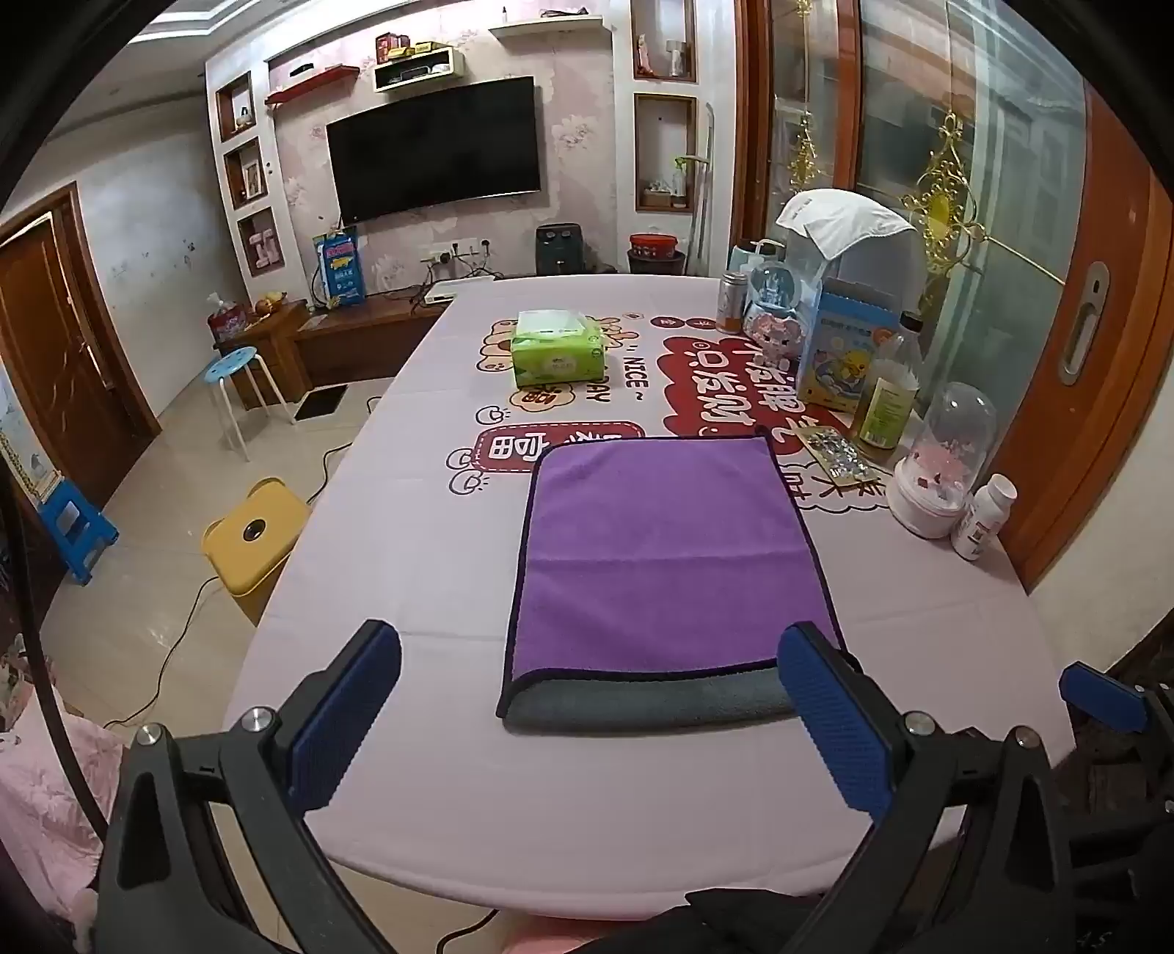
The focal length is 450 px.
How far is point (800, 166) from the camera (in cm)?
97.1
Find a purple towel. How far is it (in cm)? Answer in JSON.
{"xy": [666, 558], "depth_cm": 42.3}
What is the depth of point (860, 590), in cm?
38.5
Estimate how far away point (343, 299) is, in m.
2.142
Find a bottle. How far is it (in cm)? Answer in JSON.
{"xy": [894, 372], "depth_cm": 44.0}
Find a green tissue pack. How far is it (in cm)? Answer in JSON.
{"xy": [556, 346], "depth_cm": 61.7}
